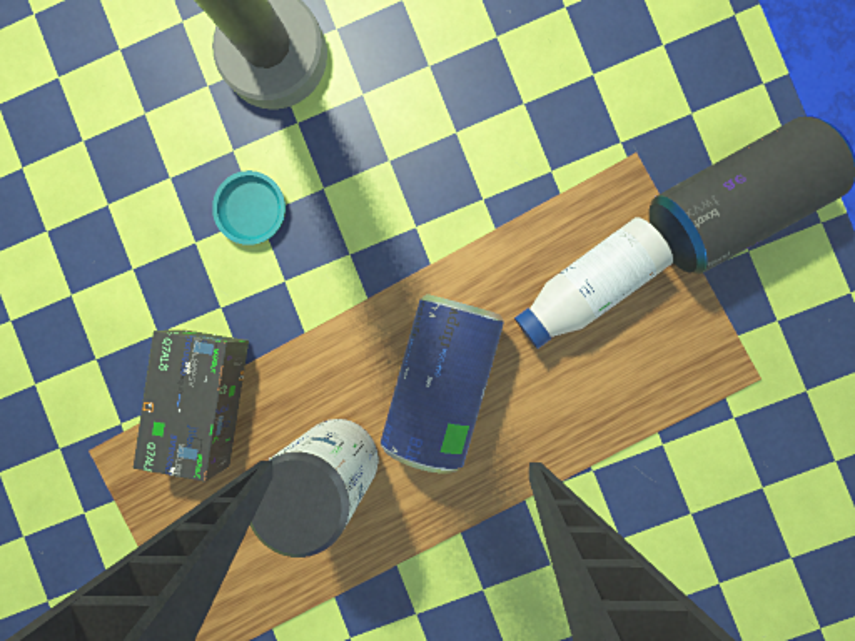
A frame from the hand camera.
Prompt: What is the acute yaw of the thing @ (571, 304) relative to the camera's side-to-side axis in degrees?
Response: ~36°.

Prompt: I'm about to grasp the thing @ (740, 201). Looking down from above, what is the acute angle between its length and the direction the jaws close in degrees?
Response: ~29°.

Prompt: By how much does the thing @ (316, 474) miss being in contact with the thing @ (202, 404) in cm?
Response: ~6 centimetres.

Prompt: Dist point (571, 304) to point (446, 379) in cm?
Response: ~11 centimetres.

